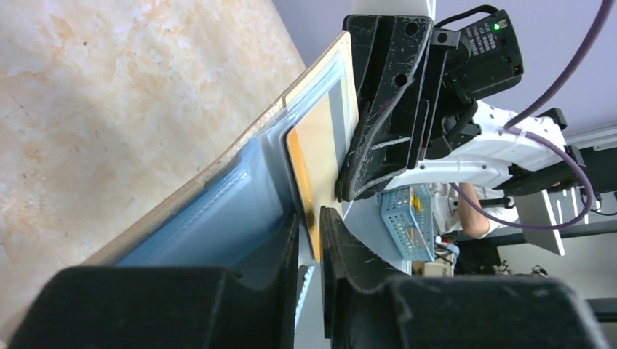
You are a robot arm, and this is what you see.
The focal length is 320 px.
- Between the surface at (233, 206) and the surface at (248, 35), how far is it? Answer in cm. Reply in plain English.
- Around 47.3 centimetres, point to point.
- How far back from the lens is the surface at (233, 206)? Answer in cm. Reply in plain English.
- The surface at (233, 206) sits about 10.5 centimetres away.
- depth from camera for the surface at (329, 139)
Answer in cm. Reply in plain English.
- Around 14.8 centimetres.
- Judging from the image, how far is the surface at (329, 139) from the surface at (385, 73)? Answer in cm. Reply in plain English.
- roughly 7.4 centimetres
- Please give distance of the surface at (594, 261) from the surface at (90, 222). Answer in cm. Reply in plain English.
- About 496.4 centimetres, straight-line.
